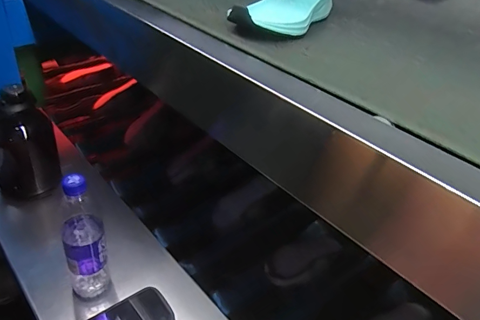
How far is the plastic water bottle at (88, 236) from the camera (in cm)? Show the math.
Edges: (74, 173), (89, 299)
Real span ~ 19.5 cm
Span in the image = sqrt((89 - 74)**2 + (299 - 173)**2) = 127 px
Focal length ~ 390 px
Distance from the camera = focal length * real span / span in the image = 390 * 19.5 / 127 = 59.9 cm
